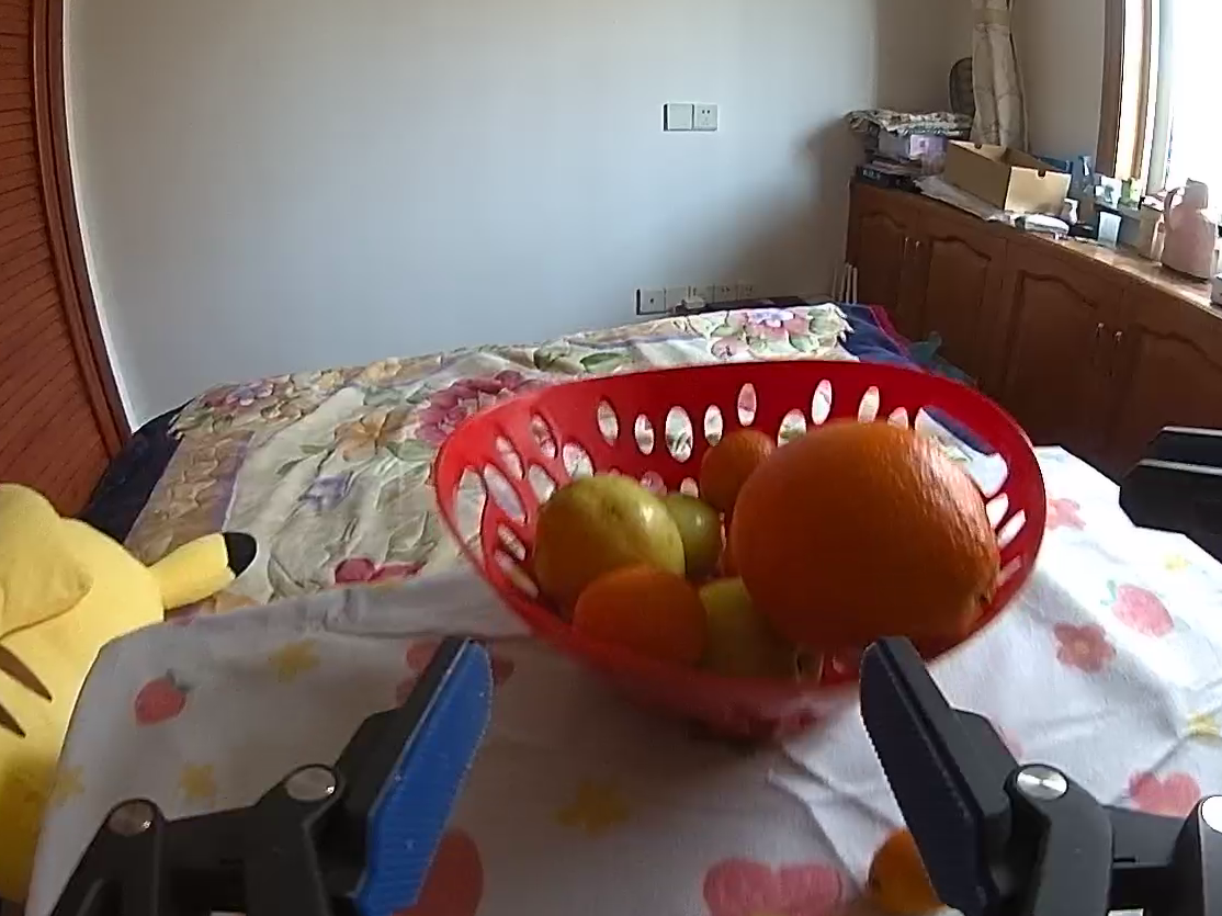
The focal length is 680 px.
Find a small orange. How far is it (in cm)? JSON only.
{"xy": [637, 609], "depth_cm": 21.6}
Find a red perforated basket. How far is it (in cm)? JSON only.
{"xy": [649, 426], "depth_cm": 36.5}
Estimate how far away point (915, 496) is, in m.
0.18
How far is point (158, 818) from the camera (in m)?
0.06
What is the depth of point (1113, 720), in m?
0.25
